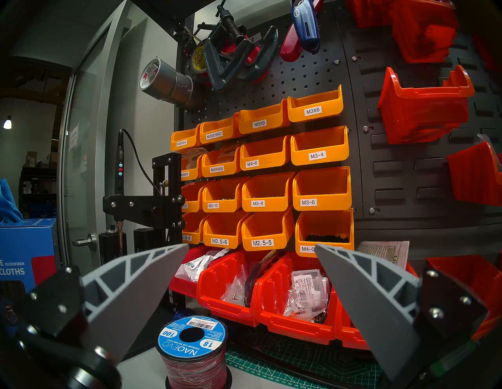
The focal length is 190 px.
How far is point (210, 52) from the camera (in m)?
0.349
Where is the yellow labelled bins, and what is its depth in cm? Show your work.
Pixel: (266, 190)
Endpoints: (241, 191), (291, 191)
Apparent size = 291 − 241 = 50 px
Actual size ≈ 9.7 cm
Depth = focal length × actual size ÷ apparent size = 190 × 9.7 ÷ 50 = 36.9 cm
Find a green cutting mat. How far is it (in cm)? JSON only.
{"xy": [266, 369], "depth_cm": 25.5}
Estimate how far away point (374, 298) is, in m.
0.063
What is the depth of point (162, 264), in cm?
8.3
